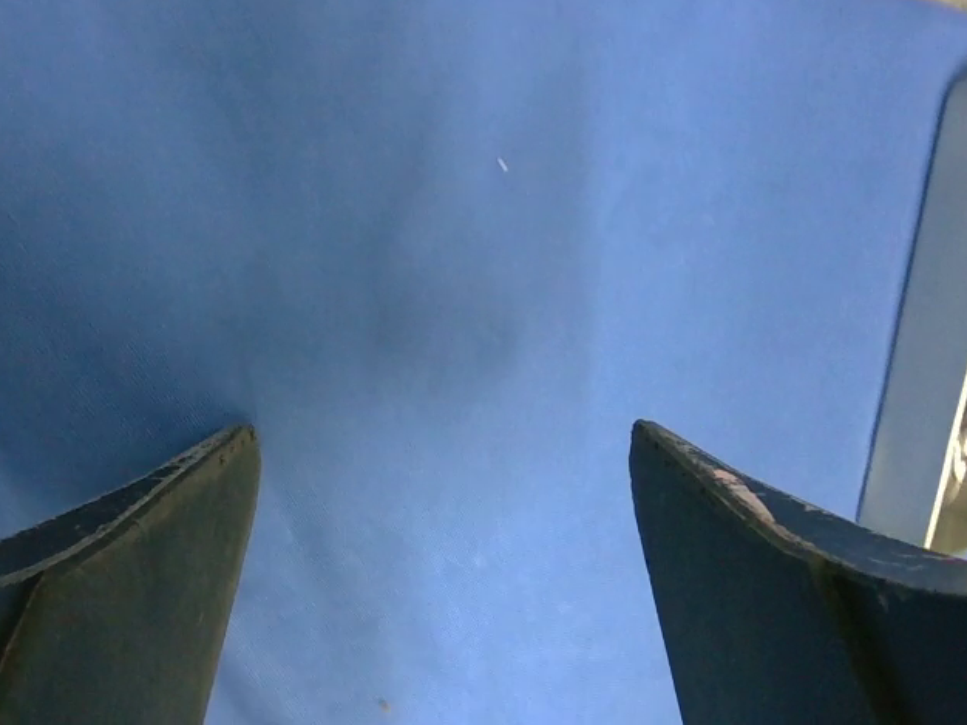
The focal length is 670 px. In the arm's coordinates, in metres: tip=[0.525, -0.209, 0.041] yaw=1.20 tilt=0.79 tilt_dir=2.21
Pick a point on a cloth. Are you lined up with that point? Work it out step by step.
Cloth: pixel (428, 223)
Going straight down, the gripper lands at: (397, 409)
Offset right in the image ≈ 0.009 m
Offset up in the image ≈ 0.046 m
Image right, in the arm's axes = (cos(yaw), sin(yaw)) = (cos(1.20), sin(1.20)) = (0.362, 0.932)
Image up, in the arm's axes = (-sin(yaw), cos(yaw)) = (-0.932, 0.362)
Move = offset right × image right + offset up × image up = 0.009 × (0.362, 0.932) + 0.046 × (-0.932, 0.362) = (-0.040, 0.025) m
Goal = tip + move = (0.525, -0.209) + (-0.040, 0.025) = (0.485, -0.184) m
Distance to move = √((-0.040)² + 0.025²) = 0.047 m
Lined up (within 0.02 m)? 0.047 ≥ 0.02, so no
